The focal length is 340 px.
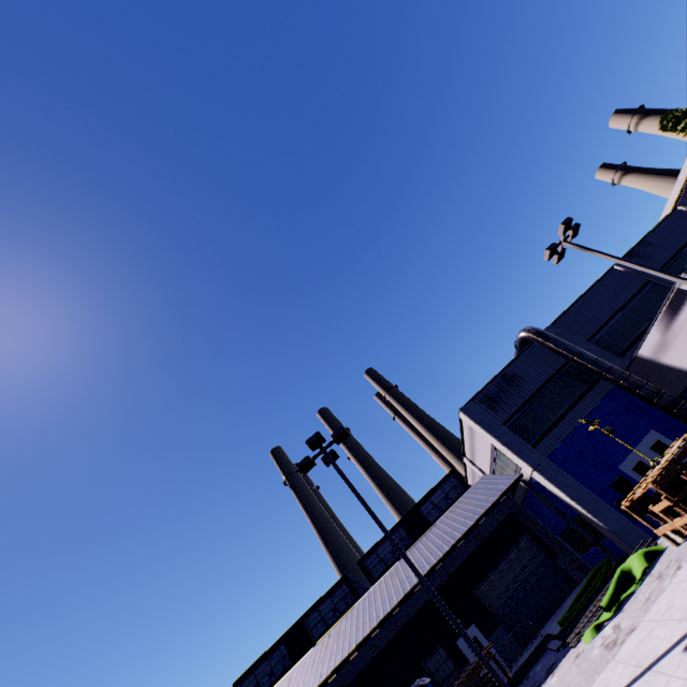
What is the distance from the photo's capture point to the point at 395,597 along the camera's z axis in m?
18.6

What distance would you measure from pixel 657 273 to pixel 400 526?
24.0m

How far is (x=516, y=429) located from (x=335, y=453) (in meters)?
11.8

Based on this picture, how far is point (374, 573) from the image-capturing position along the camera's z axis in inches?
1051

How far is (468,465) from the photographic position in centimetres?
2866

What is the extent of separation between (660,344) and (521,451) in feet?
28.3

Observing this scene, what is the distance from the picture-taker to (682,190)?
41.9 metres

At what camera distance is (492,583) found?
22.0 meters

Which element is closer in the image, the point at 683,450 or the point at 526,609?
the point at 683,450

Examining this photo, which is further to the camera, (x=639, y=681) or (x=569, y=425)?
(x=569, y=425)

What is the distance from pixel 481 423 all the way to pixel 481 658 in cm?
1296

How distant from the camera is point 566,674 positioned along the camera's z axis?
1182 centimetres

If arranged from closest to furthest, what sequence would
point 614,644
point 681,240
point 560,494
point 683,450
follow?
1. point 614,644
2. point 683,450
3. point 560,494
4. point 681,240

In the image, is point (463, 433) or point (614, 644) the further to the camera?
point (463, 433)

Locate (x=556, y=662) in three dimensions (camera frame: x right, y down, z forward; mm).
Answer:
(8680, 13008, 13992)

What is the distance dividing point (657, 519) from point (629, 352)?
11806 mm

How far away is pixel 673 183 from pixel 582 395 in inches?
1904

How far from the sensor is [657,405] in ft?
58.6

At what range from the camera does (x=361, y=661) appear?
70.1ft

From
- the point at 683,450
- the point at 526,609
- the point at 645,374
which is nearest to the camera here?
the point at 683,450

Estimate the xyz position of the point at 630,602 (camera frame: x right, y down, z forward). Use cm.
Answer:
(979, 884, 1171)

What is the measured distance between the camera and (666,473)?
1086 cm

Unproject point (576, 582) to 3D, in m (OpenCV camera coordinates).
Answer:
(14.01, 14.33, 20.61)
